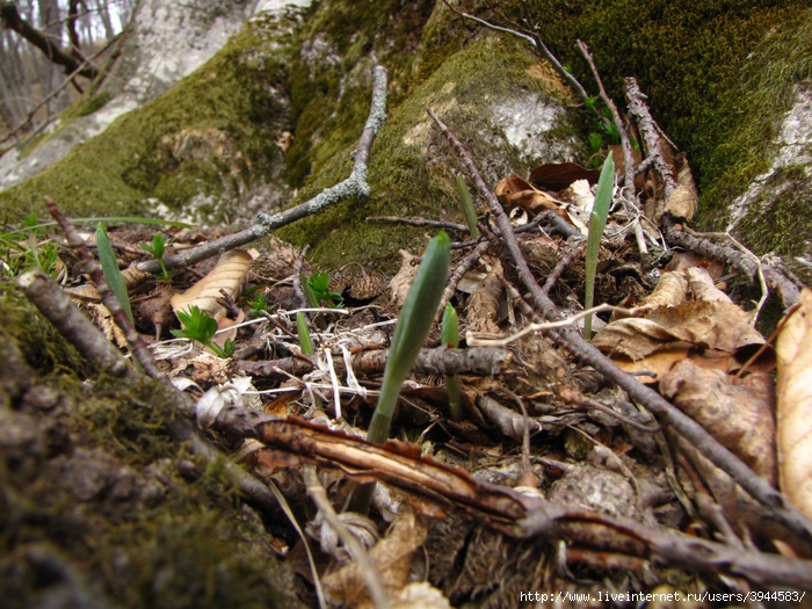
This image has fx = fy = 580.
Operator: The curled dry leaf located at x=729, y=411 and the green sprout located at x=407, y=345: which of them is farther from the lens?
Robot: the curled dry leaf
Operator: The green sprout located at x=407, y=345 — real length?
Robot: 8.7 cm
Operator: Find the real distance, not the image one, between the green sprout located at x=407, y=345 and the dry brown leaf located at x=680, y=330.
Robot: 13.8 cm
